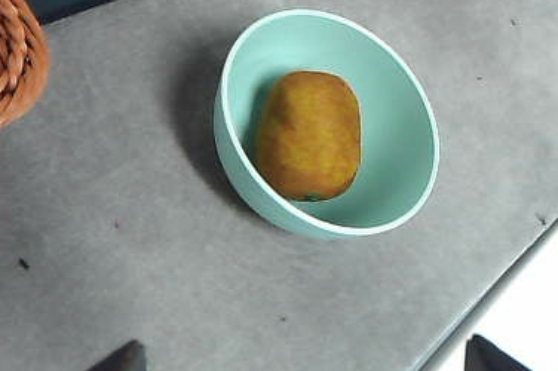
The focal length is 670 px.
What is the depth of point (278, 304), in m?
0.335
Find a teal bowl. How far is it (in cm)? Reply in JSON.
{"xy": [394, 201], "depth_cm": 34.7}
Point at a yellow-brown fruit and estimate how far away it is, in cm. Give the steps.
Position in the image: (306, 132)
Opposite edges: (307, 70), (307, 201)
Size in the image = 201 − 70 = 131 px
Physical size ≈ 6.9 cm
Distance = focal length × physical size ÷ size in the image = 670 × 6.9 ÷ 131 = 35.3 cm
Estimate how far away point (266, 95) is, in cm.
36.1
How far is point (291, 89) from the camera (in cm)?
34.0
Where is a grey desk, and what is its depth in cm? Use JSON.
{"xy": [119, 269], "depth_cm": 30.5}
